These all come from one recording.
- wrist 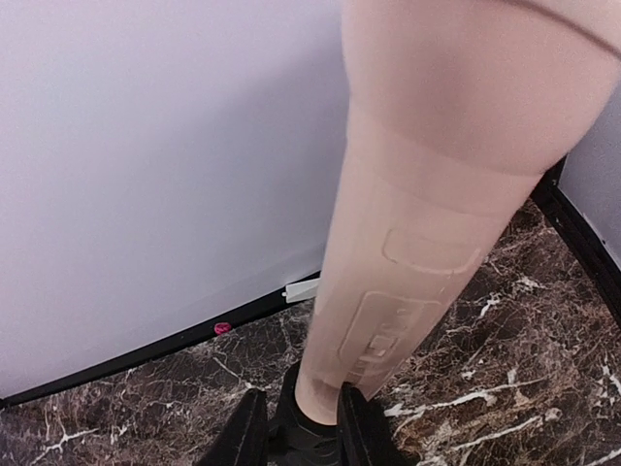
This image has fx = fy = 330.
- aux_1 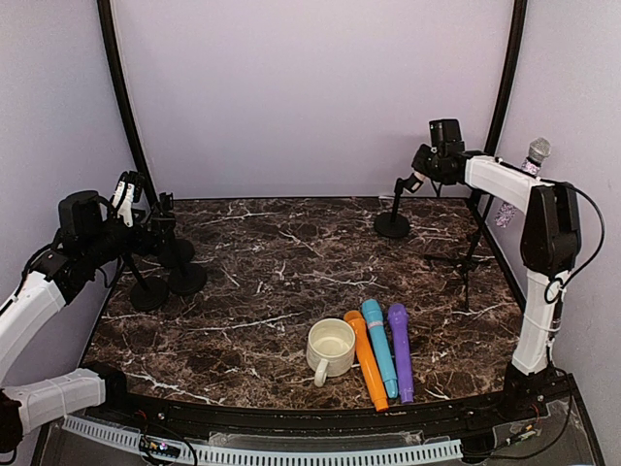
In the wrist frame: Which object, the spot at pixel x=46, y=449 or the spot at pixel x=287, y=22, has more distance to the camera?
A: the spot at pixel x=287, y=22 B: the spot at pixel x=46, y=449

B: the spot at pixel x=46, y=449

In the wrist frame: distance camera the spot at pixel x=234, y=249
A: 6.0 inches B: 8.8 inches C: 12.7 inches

C: 12.7 inches

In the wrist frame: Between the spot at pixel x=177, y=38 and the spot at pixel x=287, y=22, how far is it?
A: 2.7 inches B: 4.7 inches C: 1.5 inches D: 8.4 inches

A: 2.7 inches

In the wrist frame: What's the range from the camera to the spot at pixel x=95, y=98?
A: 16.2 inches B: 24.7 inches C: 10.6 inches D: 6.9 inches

D: 6.9 inches

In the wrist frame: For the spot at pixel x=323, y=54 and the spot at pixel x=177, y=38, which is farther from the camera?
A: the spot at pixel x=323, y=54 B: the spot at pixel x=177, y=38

A: the spot at pixel x=323, y=54

